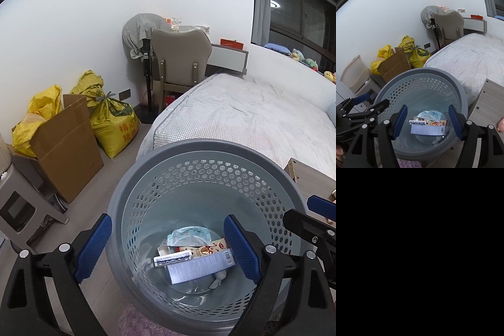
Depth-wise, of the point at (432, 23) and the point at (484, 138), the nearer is the point at (484, 138).
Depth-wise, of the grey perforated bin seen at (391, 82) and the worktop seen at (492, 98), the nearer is the worktop.
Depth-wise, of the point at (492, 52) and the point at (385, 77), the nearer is the point at (492, 52).
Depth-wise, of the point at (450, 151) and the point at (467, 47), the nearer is the point at (450, 151).
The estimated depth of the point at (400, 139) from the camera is 9.2 inches.
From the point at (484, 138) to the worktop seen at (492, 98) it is 6.5 inches.
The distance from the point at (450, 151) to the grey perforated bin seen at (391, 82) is 10.6 inches.
